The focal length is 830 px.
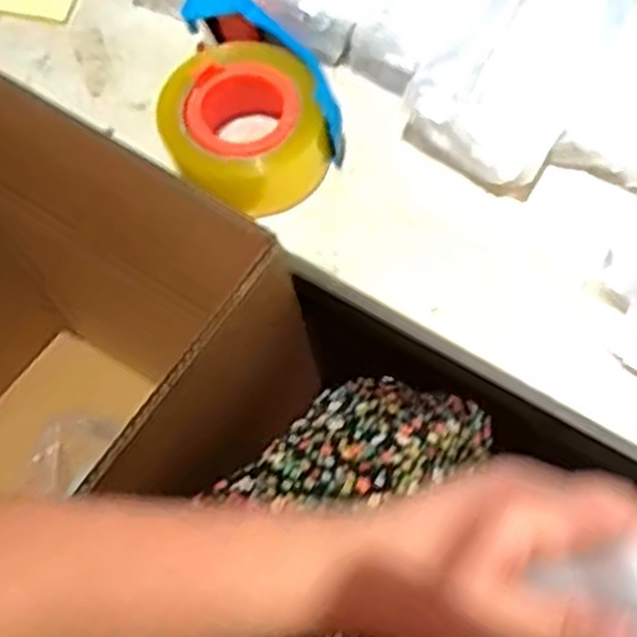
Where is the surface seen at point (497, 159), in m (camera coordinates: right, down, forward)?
(0.122, -0.107, 0.563)

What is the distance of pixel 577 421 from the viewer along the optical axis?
1.738 feet

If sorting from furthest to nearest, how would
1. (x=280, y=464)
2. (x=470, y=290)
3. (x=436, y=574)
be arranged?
(x=470, y=290) → (x=280, y=464) → (x=436, y=574)

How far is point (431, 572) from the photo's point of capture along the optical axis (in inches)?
10.63

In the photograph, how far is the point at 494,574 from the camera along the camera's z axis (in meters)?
0.270

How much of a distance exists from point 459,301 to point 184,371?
18.8 centimetres

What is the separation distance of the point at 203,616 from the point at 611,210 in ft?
1.336

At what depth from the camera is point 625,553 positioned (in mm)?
271

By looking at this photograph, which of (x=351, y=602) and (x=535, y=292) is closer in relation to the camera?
(x=351, y=602)

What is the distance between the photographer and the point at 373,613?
10.96 inches

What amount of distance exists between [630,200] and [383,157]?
7.01 inches

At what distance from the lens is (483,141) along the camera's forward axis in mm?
561

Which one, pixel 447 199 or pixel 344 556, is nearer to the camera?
pixel 344 556

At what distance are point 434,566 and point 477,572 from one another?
0.048 ft

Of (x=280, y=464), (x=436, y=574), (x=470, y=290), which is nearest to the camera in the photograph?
(x=436, y=574)

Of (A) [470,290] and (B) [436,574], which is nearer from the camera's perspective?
(B) [436,574]

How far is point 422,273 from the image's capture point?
0.567 metres

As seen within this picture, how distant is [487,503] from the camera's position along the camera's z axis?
0.908ft

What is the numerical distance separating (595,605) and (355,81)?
18.37 inches

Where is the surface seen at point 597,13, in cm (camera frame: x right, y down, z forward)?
(19.9, -21.5, 58.8)

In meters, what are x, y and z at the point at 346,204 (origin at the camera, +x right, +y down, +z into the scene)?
(0.022, -0.079, 0.599)

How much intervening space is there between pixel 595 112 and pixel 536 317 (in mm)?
151

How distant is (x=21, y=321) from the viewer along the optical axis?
3.730 feet
